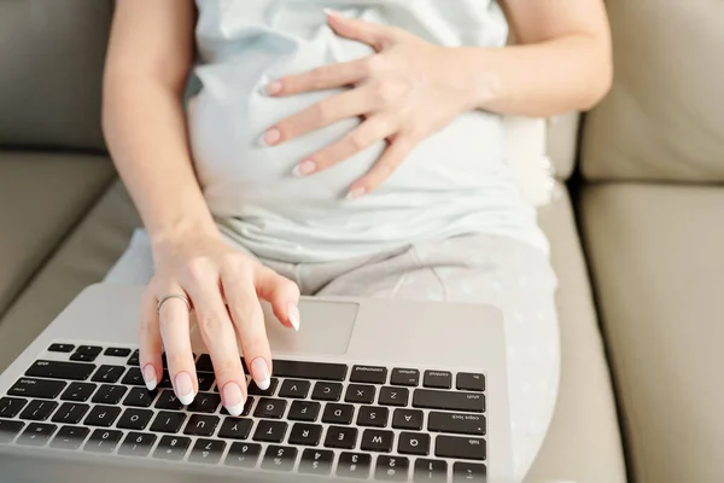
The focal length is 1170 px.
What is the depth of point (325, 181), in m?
0.76
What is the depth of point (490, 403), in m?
0.64
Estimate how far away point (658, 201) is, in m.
0.98
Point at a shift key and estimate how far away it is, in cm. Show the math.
Location: (449, 400)
Edges: (413, 397), (484, 403)
Apparent size = √((484 - 413)² + (403 - 397)²) = 71 px
Actual size ≈ 4.0 cm
Distance = focal length · actual size / apparent size = 1170 · 4.0 / 71 = 65.9 cm
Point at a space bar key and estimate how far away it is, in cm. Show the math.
Location: (310, 370)
Edges: (274, 368), (346, 372)
Apparent size = √((346 - 274)² + (372 - 368)²) = 72 px
Actual size ≈ 4.1 cm
Distance = focal length · actual size / apparent size = 1170 · 4.1 / 72 = 66.6 cm
